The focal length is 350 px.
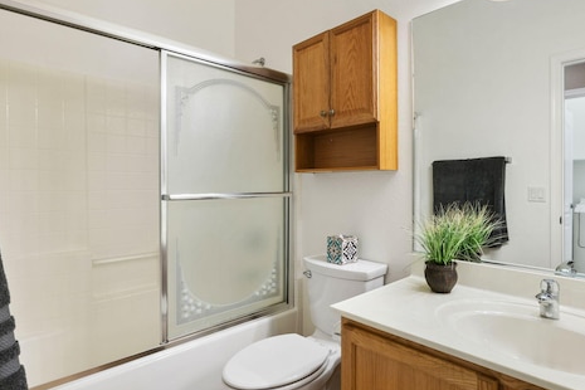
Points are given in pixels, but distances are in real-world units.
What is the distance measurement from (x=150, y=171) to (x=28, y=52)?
33.5 inches

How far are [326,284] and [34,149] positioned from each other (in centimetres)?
173

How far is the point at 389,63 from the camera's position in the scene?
1.56m

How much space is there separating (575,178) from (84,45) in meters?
2.52

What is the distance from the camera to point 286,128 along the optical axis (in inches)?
83.8

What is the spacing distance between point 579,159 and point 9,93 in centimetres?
260

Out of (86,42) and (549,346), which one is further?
(86,42)

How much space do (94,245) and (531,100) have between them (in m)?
2.38

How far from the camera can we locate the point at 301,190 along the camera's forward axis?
2.16 meters

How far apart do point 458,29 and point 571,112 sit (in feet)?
1.84

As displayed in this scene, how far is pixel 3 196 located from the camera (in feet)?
6.49

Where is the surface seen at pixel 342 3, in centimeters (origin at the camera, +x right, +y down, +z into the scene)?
(28, -103, 188)

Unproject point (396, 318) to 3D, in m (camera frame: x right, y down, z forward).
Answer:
(0.32, 0.37, 1.02)

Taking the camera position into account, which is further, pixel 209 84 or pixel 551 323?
pixel 209 84

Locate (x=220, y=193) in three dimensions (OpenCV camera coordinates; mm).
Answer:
(-355, -9, 1849)

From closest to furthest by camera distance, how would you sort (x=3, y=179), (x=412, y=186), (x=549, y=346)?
(x=549, y=346) → (x=412, y=186) → (x=3, y=179)

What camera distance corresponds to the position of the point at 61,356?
2104 mm

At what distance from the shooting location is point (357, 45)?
157 centimetres

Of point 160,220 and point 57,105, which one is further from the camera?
point 57,105

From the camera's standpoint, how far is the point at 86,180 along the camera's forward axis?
2213mm

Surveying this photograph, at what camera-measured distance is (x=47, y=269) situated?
2098 mm

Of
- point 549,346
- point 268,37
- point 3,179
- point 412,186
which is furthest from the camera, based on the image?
point 268,37

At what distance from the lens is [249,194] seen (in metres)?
1.96
